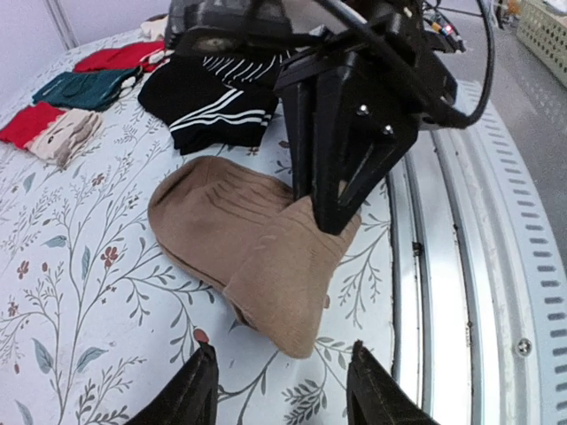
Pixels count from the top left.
Query: Which of pixel (247, 137) or pixel (303, 210) is the shorter distance from the camera? Reply in plain English.
Result: Pixel (303, 210).
Query: How far away does pixel (300, 276) sit from the point where this was shot? Round it. Reply in plain English.
Result: The camera is 0.13 meters from pixel (300, 276).
Query: Is it pixel (448, 96) or pixel (472, 237) that's farther from the camera? Reply in plain English.
Result: Pixel (472, 237) is more distant.
Query: Range to pixel (234, 326)? Round it. Reply in plain English.
Result: Roughly 0.15 meters.
Query: How far does the camera sit from pixel (401, 320)? Round it. Reply in plain English.
Result: Maybe 0.14 meters.
